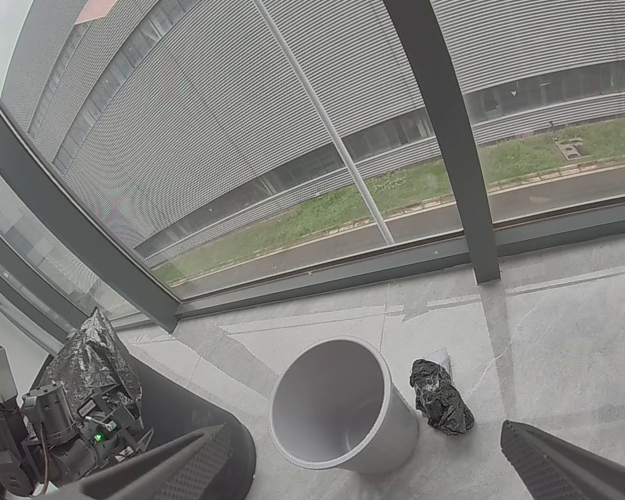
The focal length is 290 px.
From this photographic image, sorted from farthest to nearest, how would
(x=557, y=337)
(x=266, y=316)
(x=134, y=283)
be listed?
(x=134, y=283) → (x=266, y=316) → (x=557, y=337)

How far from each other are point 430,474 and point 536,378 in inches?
11.22

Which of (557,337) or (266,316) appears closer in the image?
(557,337)

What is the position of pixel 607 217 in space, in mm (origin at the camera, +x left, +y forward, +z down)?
(-748, 531, -107)

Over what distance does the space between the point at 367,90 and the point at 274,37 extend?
9.07 inches

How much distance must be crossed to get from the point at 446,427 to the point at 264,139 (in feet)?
2.528

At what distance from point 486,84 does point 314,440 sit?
0.810 metres

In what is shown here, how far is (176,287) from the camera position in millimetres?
1439

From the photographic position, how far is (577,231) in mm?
570

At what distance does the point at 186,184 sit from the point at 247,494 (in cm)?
91.4

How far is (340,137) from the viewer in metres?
0.693

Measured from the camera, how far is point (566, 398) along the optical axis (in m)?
0.377

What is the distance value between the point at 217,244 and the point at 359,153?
0.659 metres

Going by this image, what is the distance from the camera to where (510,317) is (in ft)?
1.848

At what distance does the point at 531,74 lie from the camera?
1.525 ft

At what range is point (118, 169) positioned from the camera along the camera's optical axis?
954 millimetres

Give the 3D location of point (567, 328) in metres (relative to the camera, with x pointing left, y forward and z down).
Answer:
(-0.532, 0.463, 0.156)

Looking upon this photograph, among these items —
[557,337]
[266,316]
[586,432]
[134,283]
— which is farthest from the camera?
[134,283]

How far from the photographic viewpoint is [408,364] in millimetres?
636

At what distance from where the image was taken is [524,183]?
632 mm

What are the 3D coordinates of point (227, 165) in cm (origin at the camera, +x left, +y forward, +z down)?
(24.8, 84.1, -24.3)

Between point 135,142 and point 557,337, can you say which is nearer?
point 557,337

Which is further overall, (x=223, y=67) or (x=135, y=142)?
(x=135, y=142)
